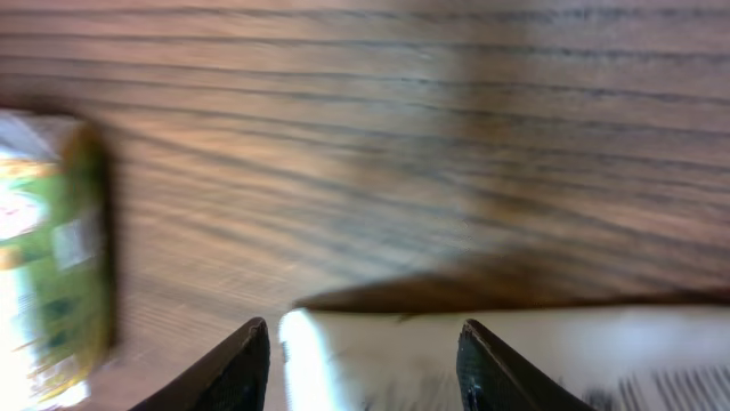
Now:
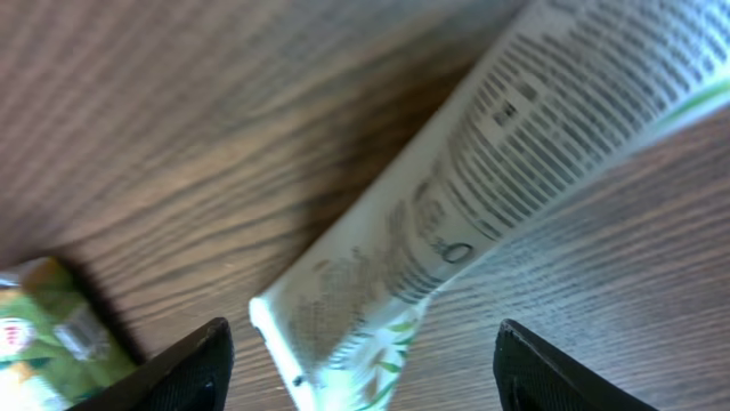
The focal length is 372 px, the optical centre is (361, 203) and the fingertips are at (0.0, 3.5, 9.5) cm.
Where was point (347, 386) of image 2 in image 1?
out of view
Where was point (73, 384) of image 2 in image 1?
[47, 290]
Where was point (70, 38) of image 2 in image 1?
out of view
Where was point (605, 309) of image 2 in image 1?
out of view
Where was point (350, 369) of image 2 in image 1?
out of view
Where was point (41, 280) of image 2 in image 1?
[75, 157]
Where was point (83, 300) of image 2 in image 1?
[100, 201]
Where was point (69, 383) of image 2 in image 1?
[44, 287]
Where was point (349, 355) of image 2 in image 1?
out of view
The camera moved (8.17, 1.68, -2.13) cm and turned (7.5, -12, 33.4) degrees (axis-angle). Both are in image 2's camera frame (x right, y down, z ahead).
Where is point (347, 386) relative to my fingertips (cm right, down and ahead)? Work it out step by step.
Match in image 1: out of view, so can't triangulate
Depth by eye ≈ 12.3 cm
Right of the camera = (x - centre x) × depth / focal length = (347 - 361) × 12.3 / 372 = -0.5 cm
Down from the camera = (y - centre y) × depth / focal length = (386 - 203) × 12.3 / 372 = 6.1 cm
Offset = (right, down, depth) - fingertips = (-0.5, 6.1, 12.3) - (0.0, 3.5, 9.5) = (-0.5, 2.6, 2.8) cm
Is that point where the fingertips would close? no
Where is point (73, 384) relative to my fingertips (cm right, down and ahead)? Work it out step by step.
Match in image 1: (47, 290)
Lens distortion: small
Without the rotation = (47, 290) rotated by (-7.5, 12, -33.4) degrees = (245, 458)
Disparity in x = 245 - 73 = 172 px
Pixels from centre = 245 - 361 = -116 px
Depth = (focal length × move right - pixels from centre × move ahead) / disparity = (372 × 8.17 - (-116) × (-2.13)) / 172 = (3039.24 - 247.08) / 172 = 2792.16 / 172 = 16.2 cm
Right of the camera ≈ -12.7 cm
Down from the camera ≈ 8.0 cm
Offset = (right, down, depth) - fingertips = (-12.7, 8.0, 16.2) - (0.0, 3.5, 9.5) = (-12.7, 4.5, 6.7) cm
Is that point where the fingertips would close? no
